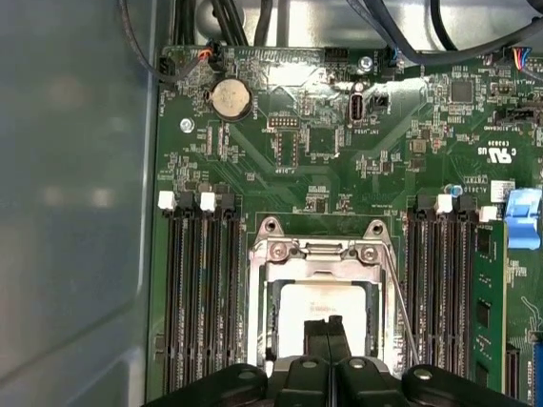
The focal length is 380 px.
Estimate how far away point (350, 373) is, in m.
0.103
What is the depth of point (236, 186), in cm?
20.0
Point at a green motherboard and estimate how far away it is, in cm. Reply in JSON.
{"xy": [295, 142], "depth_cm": 20.1}
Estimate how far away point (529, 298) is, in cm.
19.6
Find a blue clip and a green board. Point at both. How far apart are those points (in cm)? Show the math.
Blue clip: pixel (521, 215), depth ≈ 19.4 cm
Green board: pixel (301, 164), depth ≈ 20.0 cm
Gap across the image ≈ 11.7 cm
Depth gap = 20.0 − 19.4 = 0.6 cm
Total distance = √(gap across the image² + depth gap²) = √(11.7² + 0.6²) = 11.7 cm
